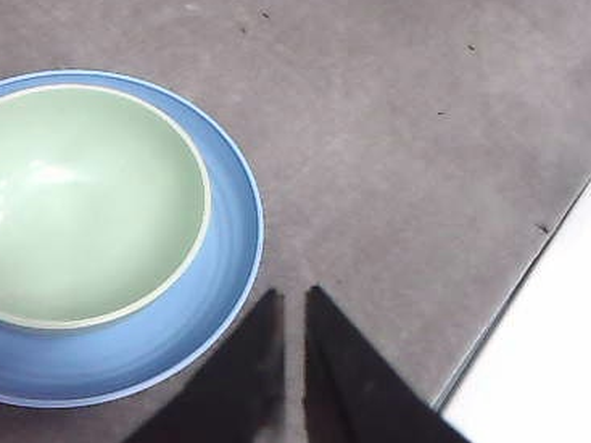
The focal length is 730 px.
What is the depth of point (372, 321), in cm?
41.5
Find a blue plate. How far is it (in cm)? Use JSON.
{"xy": [16, 366], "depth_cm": 32.9}
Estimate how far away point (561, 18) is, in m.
0.620
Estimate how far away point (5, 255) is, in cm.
36.4
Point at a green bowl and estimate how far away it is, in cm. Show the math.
Pixel: (63, 202)
Endpoints: (61, 86), (61, 327)
Size in pixels = 327 − 86 = 241 px
Real size ≈ 12.1 cm
Depth = focal length × real size ÷ size in pixels = 730 × 12.1 ÷ 241 = 36.7 cm
